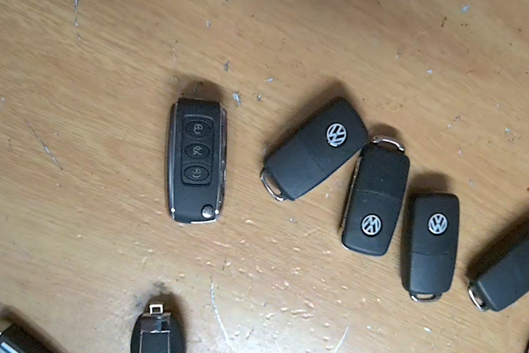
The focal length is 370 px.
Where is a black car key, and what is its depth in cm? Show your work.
Pixel: (329, 137)
Opposite edges: (295, 131), (331, 174)
Size in pixels = sqrt((331 - 295)^2 + (174 - 131)^2) = 56 px
Physical size: about 3.2 cm
Depth = focal length * physical size / size in pixels = 370 * 3.2 / 56 = 21.1 cm
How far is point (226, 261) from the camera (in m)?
0.24
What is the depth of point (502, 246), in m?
0.25
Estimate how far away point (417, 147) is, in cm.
24.6
